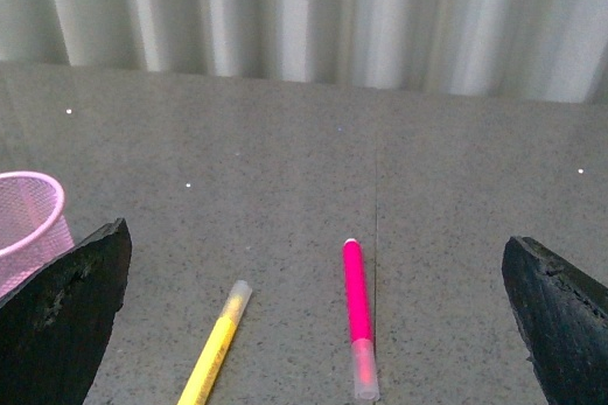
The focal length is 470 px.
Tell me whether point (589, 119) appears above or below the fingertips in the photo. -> Above.
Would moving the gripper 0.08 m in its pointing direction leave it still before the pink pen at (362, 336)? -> Yes.
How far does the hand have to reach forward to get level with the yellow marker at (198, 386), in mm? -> Approx. 98 mm.
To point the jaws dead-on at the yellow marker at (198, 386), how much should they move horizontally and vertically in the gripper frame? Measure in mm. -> Left: 59 mm, down: 210 mm.
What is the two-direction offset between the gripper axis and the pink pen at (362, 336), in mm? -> Right: 49 mm, down: 212 mm.
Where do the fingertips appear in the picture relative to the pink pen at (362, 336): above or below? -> Above.
